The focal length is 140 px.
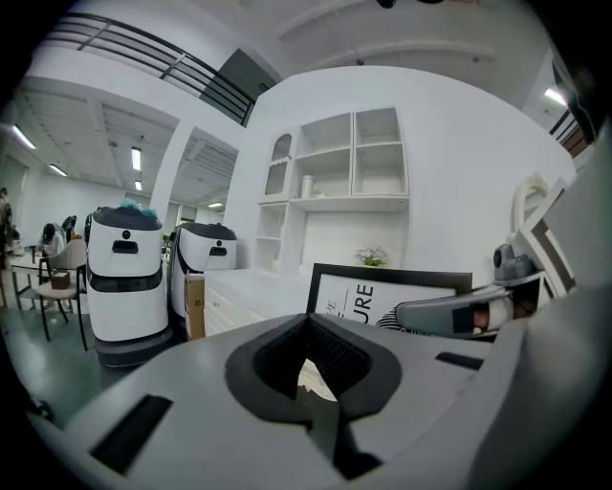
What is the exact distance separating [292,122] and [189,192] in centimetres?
485.0

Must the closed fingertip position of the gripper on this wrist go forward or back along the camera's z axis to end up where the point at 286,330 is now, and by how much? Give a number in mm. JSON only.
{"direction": "back", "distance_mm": 28}

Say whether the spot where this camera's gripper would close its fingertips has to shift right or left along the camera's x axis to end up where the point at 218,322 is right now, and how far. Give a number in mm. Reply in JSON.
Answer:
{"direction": "left", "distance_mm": 465}

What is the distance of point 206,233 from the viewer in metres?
1.068

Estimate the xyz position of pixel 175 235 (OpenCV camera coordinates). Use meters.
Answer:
(-1.233, -0.085, 1.103)

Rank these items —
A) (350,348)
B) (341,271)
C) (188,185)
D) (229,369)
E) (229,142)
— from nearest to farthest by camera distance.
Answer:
(229,369) < (350,348) < (341,271) < (229,142) < (188,185)

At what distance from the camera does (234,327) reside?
564 millimetres

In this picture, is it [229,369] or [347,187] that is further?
[347,187]

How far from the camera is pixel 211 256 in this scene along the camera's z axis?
1101mm

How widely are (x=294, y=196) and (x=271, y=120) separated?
1.554 m

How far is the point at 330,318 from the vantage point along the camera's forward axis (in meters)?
0.098

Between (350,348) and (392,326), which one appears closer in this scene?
(350,348)

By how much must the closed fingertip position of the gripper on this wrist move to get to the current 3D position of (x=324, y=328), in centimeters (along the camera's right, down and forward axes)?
(0.5, 0.1, -2.5)

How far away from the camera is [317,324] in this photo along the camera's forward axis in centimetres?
9.3

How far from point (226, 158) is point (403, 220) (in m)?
3.192

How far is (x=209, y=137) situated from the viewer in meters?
1.546

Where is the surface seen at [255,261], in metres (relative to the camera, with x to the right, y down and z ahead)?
(-0.371, 0.128, 1.053)

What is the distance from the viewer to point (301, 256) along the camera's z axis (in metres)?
1.103

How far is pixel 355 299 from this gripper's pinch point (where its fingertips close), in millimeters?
83

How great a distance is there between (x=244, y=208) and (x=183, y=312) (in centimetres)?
125.5

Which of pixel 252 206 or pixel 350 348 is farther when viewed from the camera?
pixel 252 206

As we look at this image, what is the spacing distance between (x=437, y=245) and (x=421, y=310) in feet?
2.773

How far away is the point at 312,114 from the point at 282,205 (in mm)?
1141

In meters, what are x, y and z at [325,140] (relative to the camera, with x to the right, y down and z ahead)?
(0.169, -0.855, 1.022)

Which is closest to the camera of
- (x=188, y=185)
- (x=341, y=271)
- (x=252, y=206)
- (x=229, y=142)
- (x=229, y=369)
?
(x=229, y=369)

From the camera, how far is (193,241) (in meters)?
1.005

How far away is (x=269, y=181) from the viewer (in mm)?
1010
